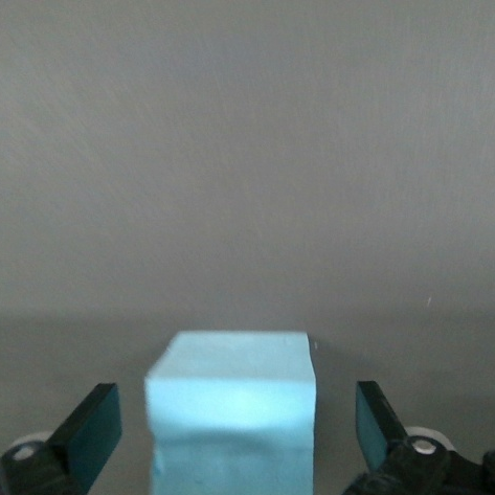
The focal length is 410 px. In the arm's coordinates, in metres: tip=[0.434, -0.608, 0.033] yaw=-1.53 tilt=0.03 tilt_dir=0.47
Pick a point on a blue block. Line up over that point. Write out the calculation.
Blue block: pixel (230, 397)
Spot straight below the gripper: (239, 409)
Offset right in the picture ~ 0.000 m
Offset up in the picture ~ 0.017 m
Picture right, in the arm's axes = (cos(yaw), sin(yaw)) = (cos(-1.53), sin(-1.53)) = (0.041, -0.999)
Picture up, in the arm's axes = (-sin(yaw), cos(yaw)) = (0.999, 0.041)
Move = offset right * picture right + offset up * picture up = 0.000 * (0.041, -0.999) + 0.017 * (0.999, 0.041) = (0.017, 0.001) m
Goal = tip + move = (0.434, -0.608) + (0.017, 0.001) = (0.451, -0.607) m
Distance to move = sqrt(0.017**2 + 0.001**2) = 0.017 m
Lined up before moving (within 0.02 m)? 0.017 < 0.02, so yes
